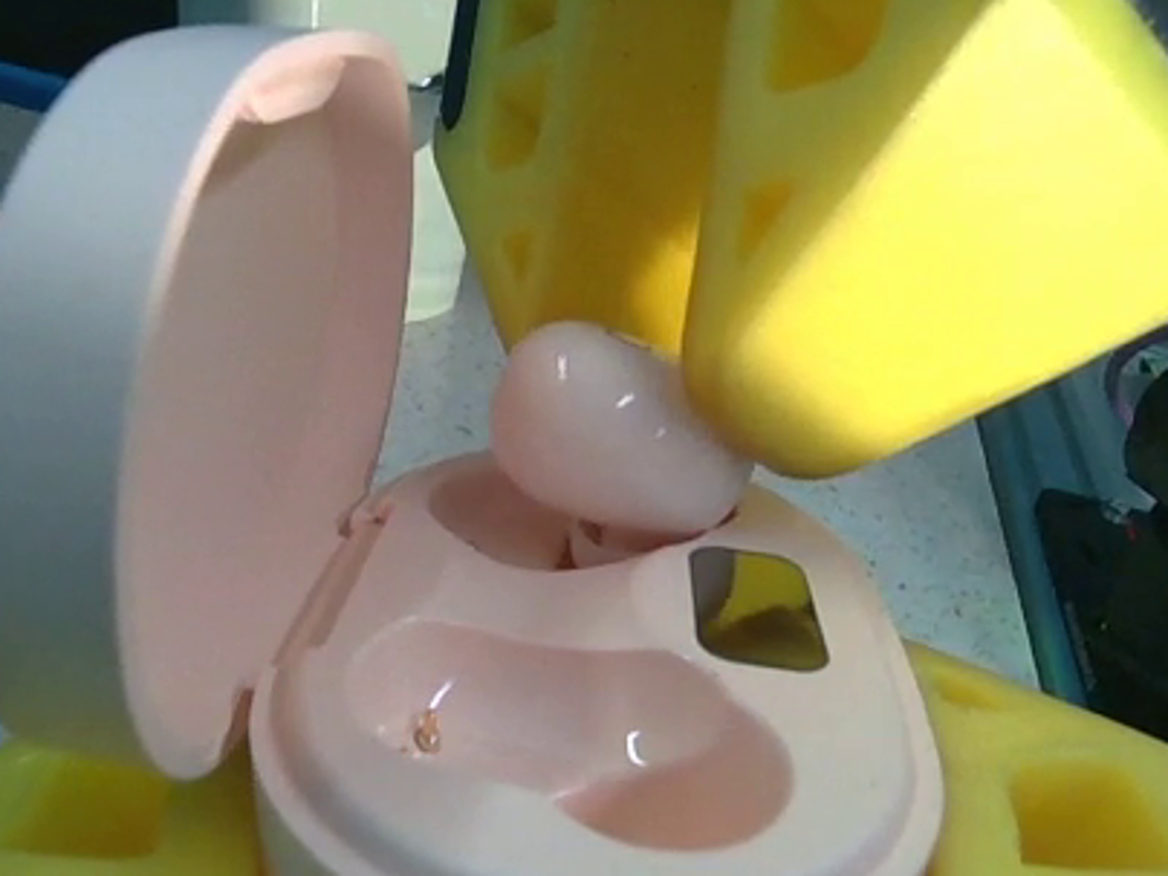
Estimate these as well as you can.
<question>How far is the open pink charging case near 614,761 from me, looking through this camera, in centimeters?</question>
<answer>Depth: 6 cm.</answer>
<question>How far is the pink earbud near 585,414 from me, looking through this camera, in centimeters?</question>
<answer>Depth: 8 cm.</answer>
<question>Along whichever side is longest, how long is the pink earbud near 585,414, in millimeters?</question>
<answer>around 19 mm</answer>
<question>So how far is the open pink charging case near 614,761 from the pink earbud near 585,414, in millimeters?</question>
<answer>My estimate is 23 mm.</answer>
